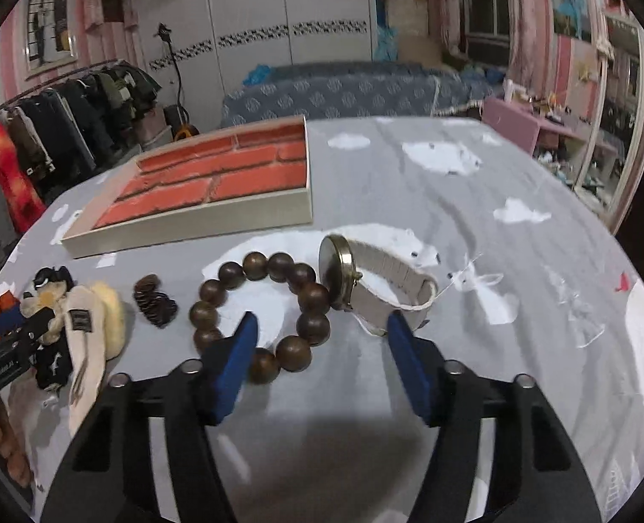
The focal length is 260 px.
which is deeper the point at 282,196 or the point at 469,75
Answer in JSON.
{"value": "point at 469,75"}

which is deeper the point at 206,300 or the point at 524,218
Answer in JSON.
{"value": "point at 524,218"}

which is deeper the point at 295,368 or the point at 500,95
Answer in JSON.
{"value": "point at 500,95"}

